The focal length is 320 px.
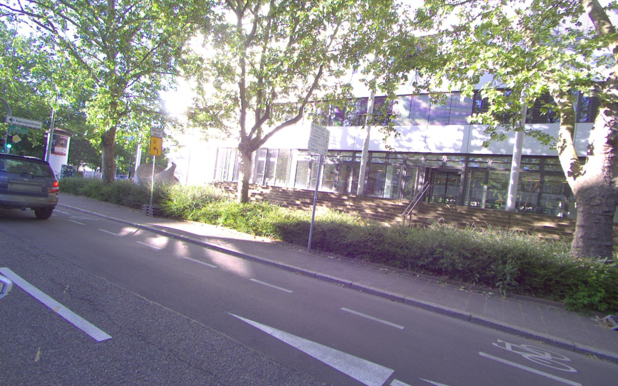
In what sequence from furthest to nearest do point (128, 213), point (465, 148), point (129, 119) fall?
1. point (129, 119)
2. point (465, 148)
3. point (128, 213)

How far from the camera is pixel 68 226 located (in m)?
9.04

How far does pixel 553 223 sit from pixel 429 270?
9.00 meters

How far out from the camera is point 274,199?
19334 mm

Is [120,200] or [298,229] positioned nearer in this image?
[298,229]

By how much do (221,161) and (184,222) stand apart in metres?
19.9

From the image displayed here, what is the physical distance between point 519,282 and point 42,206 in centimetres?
1216

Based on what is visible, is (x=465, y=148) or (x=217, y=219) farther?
(x=465, y=148)

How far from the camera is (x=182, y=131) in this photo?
65.5 ft

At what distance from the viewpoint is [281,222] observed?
10.2 metres

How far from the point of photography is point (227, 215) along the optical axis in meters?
11.4

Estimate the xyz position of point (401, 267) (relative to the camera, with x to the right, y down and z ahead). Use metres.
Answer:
(2.33, 1.63, 8.14)

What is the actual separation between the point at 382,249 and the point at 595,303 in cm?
431

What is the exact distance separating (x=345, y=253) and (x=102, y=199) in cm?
1357

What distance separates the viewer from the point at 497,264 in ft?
22.9

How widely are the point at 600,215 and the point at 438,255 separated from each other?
3268mm

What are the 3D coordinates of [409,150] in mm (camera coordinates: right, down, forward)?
(6519, -3252, 20910)

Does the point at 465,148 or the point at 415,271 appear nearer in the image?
the point at 415,271

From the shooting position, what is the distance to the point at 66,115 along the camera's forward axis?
132ft

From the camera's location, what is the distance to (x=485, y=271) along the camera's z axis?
7.11m

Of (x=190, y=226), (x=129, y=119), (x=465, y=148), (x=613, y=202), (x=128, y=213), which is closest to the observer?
(x=613, y=202)

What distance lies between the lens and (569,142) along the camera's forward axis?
7612 mm

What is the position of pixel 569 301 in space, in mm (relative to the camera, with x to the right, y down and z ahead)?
(5053, 1868, 6184)
